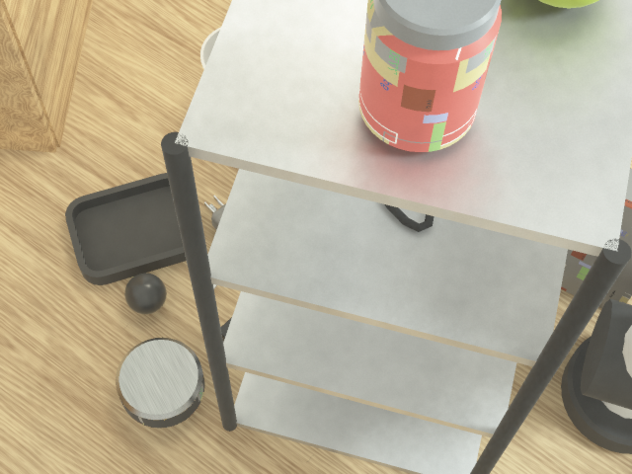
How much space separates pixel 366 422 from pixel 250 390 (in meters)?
0.120

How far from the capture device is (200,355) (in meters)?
1.040

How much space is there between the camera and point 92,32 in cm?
123.0

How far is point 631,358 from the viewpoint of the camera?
88.3 centimetres

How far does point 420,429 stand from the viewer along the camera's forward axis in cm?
99.7

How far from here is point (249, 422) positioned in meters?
0.997

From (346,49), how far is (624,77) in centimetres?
16.0

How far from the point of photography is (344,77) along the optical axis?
0.576 metres

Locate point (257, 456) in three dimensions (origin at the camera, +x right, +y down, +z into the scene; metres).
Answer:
(-0.057, 0.215, 0.992)

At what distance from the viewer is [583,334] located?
3.469 feet

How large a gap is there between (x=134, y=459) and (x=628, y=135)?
0.616m

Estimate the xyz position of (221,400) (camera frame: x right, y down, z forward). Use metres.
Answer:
(-0.085, 0.148, 0.919)

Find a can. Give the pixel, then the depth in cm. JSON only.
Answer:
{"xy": [160, 382], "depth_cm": 98.9}

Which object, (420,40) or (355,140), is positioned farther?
(355,140)

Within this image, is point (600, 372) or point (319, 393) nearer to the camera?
point (600, 372)

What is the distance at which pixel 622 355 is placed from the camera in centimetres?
90.2

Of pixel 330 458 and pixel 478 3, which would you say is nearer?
pixel 478 3

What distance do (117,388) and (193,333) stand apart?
103mm

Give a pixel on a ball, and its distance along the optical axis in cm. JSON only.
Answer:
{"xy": [145, 293], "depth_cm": 102.6}
